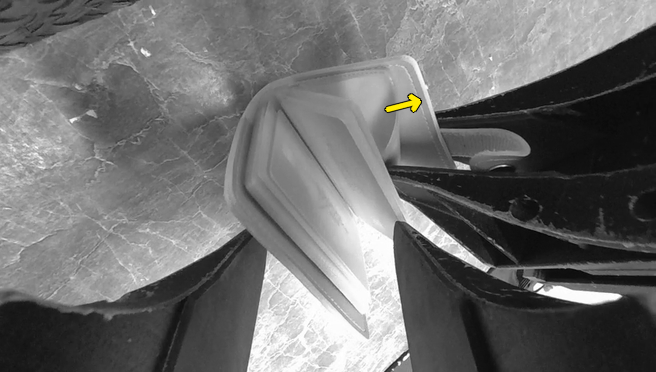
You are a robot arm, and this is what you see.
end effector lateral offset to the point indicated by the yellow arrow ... 0.035 m right
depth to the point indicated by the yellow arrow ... 0.131 m
